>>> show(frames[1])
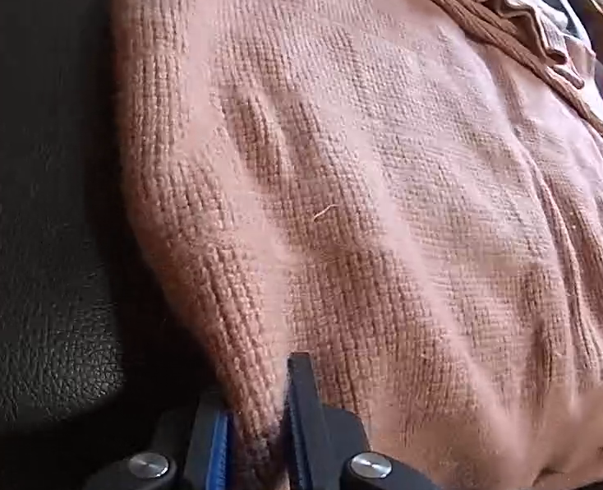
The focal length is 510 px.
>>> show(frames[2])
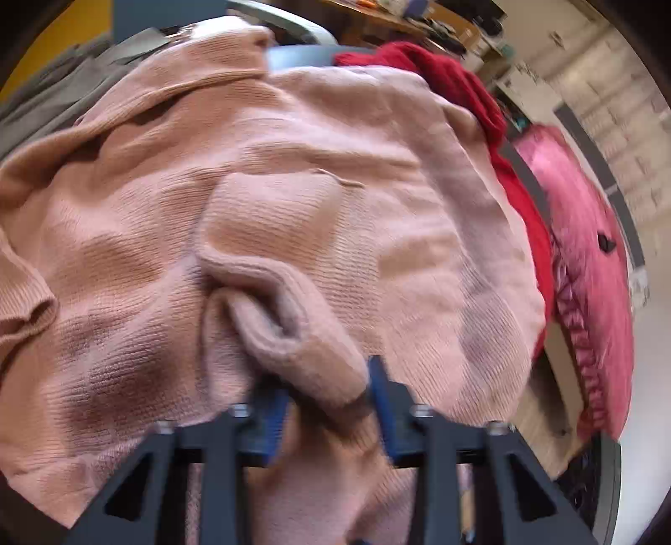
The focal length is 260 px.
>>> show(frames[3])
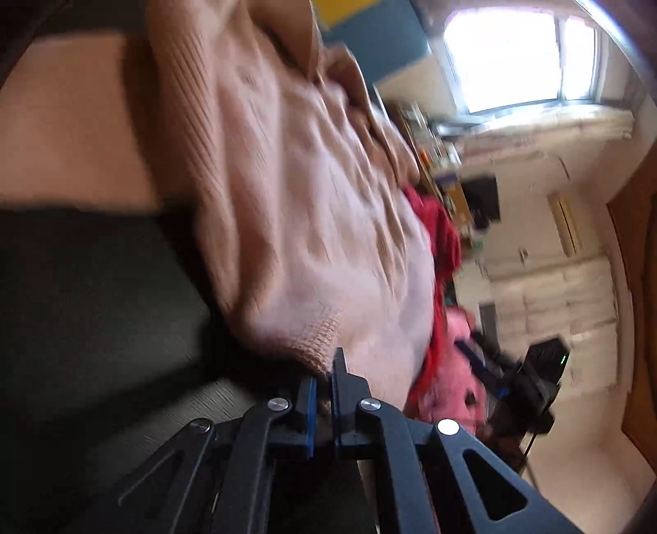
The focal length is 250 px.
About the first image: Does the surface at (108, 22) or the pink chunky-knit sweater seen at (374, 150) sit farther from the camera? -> pink chunky-knit sweater seen at (374, 150)
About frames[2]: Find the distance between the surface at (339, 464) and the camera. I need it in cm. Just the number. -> 9.2
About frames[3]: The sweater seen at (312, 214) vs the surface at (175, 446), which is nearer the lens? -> surface at (175, 446)
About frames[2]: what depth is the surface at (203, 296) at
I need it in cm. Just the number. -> 9.9
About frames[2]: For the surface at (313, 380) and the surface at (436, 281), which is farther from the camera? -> surface at (436, 281)
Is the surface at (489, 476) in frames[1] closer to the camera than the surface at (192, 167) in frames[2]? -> No.
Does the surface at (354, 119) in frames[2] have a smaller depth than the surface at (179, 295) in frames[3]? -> No.
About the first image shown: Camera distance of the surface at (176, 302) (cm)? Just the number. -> 11.4
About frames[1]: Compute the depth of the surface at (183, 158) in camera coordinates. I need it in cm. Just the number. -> 12.5
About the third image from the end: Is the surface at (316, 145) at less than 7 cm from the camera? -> No.
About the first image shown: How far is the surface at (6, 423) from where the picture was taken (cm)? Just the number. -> 9.6
